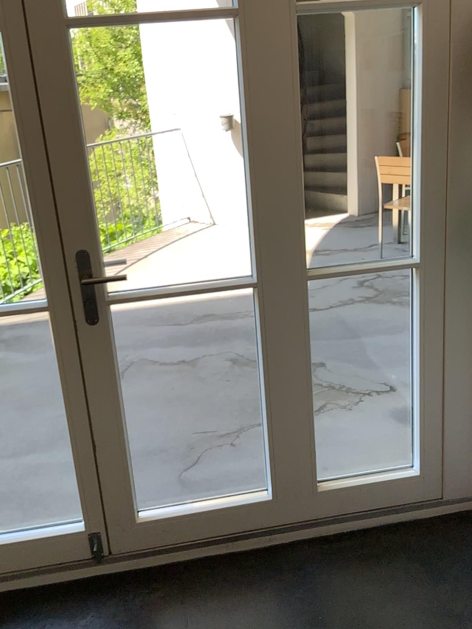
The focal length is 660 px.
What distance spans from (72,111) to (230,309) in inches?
105

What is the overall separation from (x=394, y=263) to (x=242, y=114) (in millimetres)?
1513

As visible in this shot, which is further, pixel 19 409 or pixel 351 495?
pixel 19 409

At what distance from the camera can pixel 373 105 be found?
3003mm

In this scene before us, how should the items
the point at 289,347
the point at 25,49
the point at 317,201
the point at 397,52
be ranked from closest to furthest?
the point at 25,49
the point at 289,347
the point at 397,52
the point at 317,201

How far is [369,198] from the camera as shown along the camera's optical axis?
3.55 meters

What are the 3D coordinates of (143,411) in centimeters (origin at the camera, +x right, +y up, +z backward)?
(-44, -46, -320)

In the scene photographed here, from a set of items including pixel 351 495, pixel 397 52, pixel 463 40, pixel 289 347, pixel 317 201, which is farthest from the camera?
pixel 317 201

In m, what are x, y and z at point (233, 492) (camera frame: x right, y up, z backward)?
(-0.01, -0.67, -2.55)

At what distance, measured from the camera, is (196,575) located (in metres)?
2.22

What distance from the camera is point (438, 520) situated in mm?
2376

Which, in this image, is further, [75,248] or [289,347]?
[289,347]

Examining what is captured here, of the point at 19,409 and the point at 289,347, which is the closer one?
the point at 289,347

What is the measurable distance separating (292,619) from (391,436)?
105 centimetres

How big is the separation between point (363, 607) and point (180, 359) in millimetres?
1968

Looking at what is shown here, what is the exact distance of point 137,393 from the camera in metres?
3.40

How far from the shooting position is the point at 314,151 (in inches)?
157

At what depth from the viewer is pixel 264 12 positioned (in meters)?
1.77

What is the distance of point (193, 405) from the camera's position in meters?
3.24

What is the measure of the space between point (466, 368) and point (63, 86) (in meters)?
1.55

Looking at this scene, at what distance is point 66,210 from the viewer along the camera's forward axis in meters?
1.89

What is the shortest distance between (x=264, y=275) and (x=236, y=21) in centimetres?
74

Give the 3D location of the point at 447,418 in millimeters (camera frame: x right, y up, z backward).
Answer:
(731, -358, -2307)
